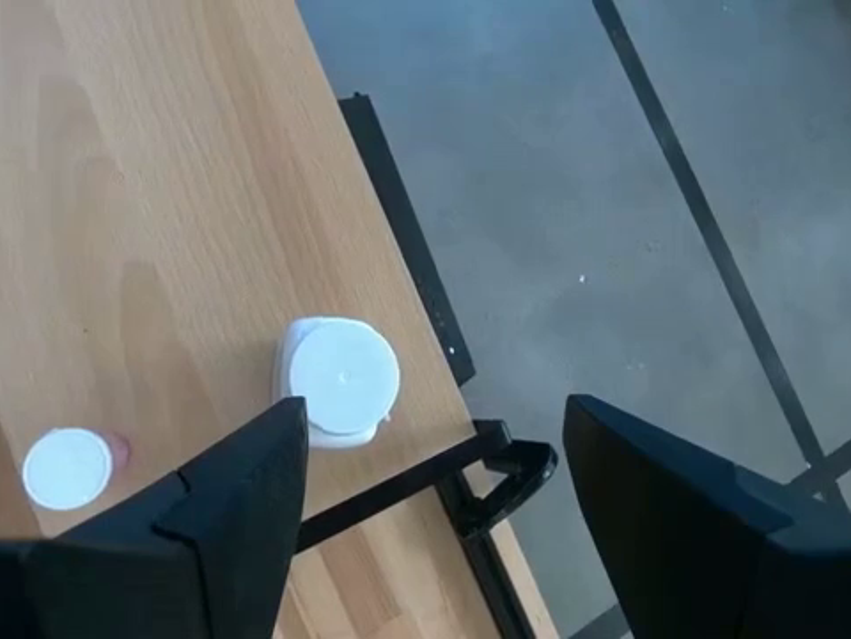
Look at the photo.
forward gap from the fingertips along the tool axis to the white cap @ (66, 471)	64 millimeters
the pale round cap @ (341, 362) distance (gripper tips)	94 millimeters
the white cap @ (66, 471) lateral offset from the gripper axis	left 119 millimeters
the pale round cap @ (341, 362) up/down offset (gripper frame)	down 27 millimeters
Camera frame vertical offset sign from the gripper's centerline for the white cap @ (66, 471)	down
